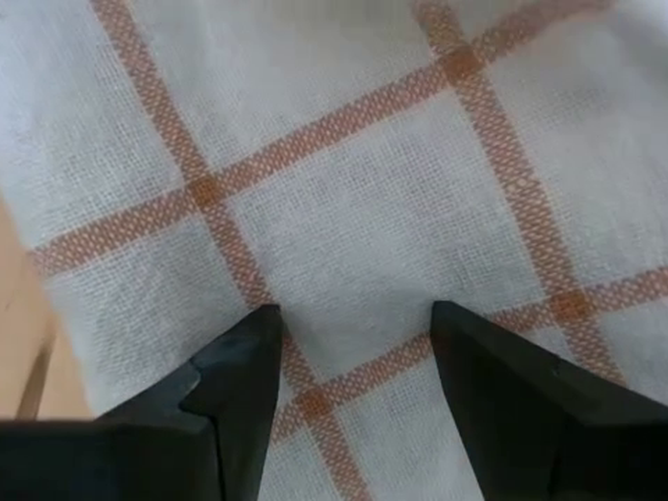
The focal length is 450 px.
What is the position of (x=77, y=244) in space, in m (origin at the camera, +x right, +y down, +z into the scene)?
(-0.059, -0.001, 0.101)

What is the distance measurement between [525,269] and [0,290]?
127mm

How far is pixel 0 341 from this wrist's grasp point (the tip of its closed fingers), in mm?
90

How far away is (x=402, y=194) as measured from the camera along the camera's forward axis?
10.3 cm

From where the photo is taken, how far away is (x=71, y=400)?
0.364ft

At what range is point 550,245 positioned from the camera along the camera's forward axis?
0.10 m

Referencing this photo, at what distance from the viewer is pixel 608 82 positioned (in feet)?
0.33

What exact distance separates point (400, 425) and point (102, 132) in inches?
3.79

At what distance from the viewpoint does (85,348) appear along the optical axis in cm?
10.4

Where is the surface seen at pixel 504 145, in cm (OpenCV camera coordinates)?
(3.8, -2.3, 10.2)

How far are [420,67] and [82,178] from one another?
0.08m

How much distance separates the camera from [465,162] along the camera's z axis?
0.10 m

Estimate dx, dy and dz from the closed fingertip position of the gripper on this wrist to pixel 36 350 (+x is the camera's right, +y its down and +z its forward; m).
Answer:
(-0.081, 0.007, 0.001)

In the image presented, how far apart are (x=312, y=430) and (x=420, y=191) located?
0.201ft

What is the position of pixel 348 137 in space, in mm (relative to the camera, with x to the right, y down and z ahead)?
(3, -25, 102)

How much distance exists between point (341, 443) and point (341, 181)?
2.41 inches

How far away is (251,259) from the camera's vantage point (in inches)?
4.08

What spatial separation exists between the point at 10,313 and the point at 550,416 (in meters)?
0.12

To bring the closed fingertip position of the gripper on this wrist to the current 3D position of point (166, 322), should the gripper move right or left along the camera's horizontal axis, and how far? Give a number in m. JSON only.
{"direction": "left", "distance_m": 0.045}

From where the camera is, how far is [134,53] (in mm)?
99

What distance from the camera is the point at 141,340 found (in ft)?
0.34

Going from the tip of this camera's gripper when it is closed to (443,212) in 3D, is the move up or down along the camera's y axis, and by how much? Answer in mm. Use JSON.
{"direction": "up", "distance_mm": 27}
